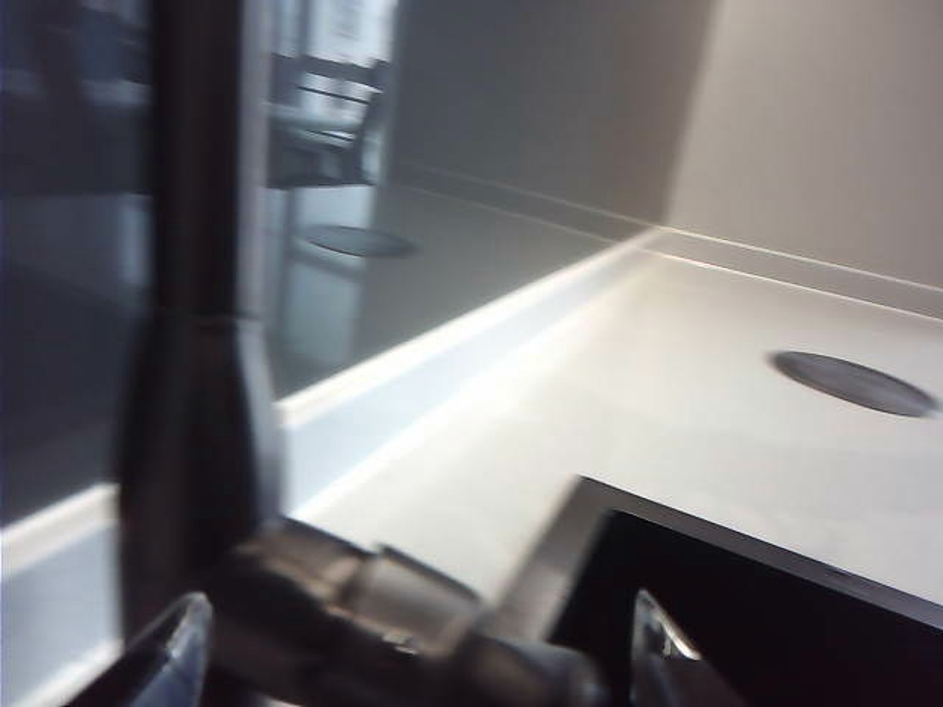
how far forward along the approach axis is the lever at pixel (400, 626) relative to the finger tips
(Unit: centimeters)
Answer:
3.3
